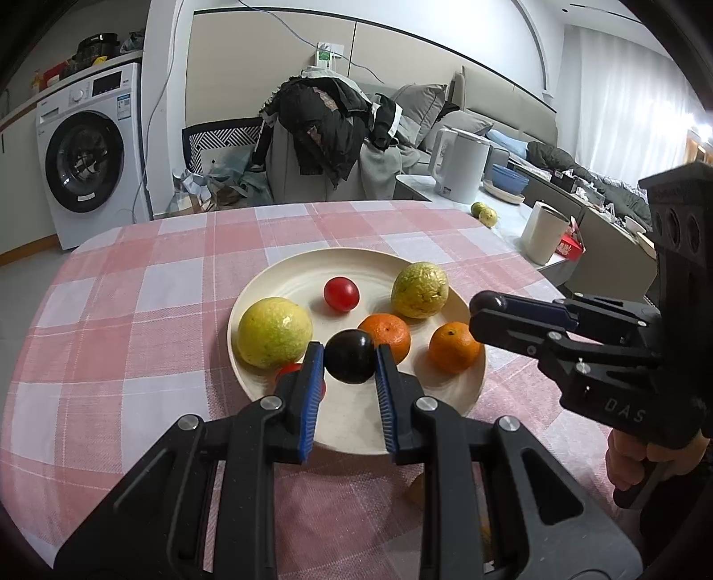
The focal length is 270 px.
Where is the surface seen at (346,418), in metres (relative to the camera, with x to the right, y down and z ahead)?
(-0.002, 0.091, 0.162)

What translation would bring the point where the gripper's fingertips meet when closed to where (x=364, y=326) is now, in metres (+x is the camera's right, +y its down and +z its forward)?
(0.011, -0.002, 0.061)

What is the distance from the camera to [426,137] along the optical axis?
137.7 cm

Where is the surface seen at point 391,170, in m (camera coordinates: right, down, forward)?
(0.182, -0.482, 1.139)

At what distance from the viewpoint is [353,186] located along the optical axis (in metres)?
1.15

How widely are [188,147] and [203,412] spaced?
169.6cm

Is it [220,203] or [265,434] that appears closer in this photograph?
[265,434]

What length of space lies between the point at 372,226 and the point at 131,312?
319 mm

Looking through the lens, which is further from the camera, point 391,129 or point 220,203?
point 220,203

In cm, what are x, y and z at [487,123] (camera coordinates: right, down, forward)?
(81.7, -92.6, 129.0)

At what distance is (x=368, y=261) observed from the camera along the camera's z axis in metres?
0.28

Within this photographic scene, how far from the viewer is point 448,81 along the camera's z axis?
1.66 metres

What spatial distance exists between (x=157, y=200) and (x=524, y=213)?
1.61 m

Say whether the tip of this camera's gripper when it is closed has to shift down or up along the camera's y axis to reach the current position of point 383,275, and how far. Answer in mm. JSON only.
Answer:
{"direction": "up", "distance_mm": 39}

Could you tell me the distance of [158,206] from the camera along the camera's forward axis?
1.06 meters

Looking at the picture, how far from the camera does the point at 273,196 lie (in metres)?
1.37

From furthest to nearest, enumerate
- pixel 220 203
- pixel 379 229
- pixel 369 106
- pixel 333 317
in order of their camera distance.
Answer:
pixel 220 203 > pixel 369 106 > pixel 379 229 > pixel 333 317

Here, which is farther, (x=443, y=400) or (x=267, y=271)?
(x=267, y=271)

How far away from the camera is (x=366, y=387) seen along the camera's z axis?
0.18 m

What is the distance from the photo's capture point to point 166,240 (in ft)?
0.97

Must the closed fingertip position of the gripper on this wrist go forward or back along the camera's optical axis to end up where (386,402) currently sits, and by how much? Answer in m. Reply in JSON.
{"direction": "back", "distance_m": 0.042}

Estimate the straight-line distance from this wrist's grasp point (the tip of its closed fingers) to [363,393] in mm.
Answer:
66

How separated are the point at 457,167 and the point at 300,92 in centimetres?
66.3

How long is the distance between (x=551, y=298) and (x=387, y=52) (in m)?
1.93

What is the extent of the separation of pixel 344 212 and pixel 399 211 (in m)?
0.09

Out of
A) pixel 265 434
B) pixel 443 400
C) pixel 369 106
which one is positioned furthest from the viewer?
pixel 369 106

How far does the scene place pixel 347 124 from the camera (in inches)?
37.85
